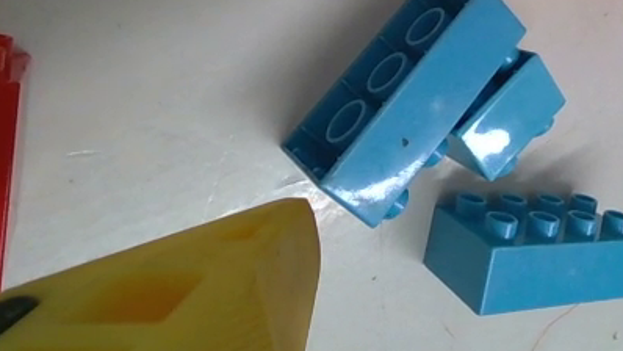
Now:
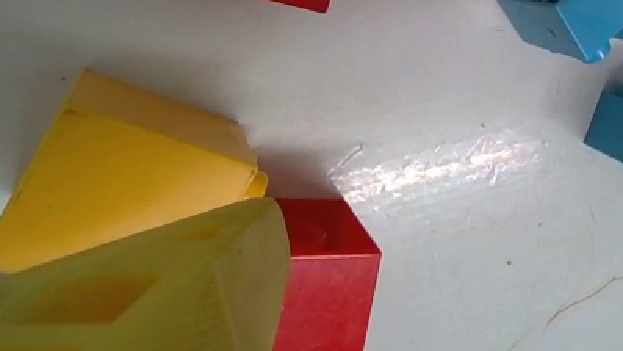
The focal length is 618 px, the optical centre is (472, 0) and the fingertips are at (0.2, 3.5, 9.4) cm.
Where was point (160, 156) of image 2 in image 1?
out of view
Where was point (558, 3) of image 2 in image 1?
[325, 179]
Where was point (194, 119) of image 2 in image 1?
out of view
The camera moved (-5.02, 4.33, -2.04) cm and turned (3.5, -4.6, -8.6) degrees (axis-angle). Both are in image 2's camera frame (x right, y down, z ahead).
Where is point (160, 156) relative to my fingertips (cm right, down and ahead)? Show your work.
Same point in image 1: out of view, so can't triangulate
Depth ≈ 11.9 cm
Right of the camera = (x − centre x) × depth ÷ focal length = (160 − 472) × 11.9 ÷ 618 = -6.0 cm
Down from the camera = (y − centre y) × depth ÷ focal length = (156 − 0) × 11.9 ÷ 618 = 3.0 cm
From the fingertips = (right, down, depth) − fingertips = (-6.0, 3.0, 11.9) − (0.2, 3.5, 9.4) = (-6.2, -0.5, 2.5) cm
Between the fingers? no
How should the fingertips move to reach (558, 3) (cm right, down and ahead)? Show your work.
Same point in image 1: (325, 179)
Lens distortion: small
Corrected for the turn = (325, 179) rotated by (-3.5, 4.6, 8.6) degrees = (346, 196)
Disparity in x = 346 − 558 = -212 px
Pixels from centre = 346 − 472 = -126 px
Depth = (focal length × move right − pixels from centre × move ahead) ÷ disparity = (618 × (-5.02) − (-126) × (-2.04)) ÷ (-212) = (-3102.36 − 257.04) ÷ (-212) = -3359.4 ÷ (-212) = 15.8 cm
Right of the camera = (x − centre x) × depth ÷ focal length = (558 − 472) × 15.8 ÷ 618 = 2.2 cm
Down from the camera = (y − centre y) × depth ÷ focal length = (3 − 0) × 15.8 ÷ 618 = 0.1 cm
From the fingertips = (right, down, depth) − fingertips = (2.2, 0.1, 15.8) − (0.2, 3.5, 9.4) = (2.0, -3.4, 6.4) cm
Between the fingers? no
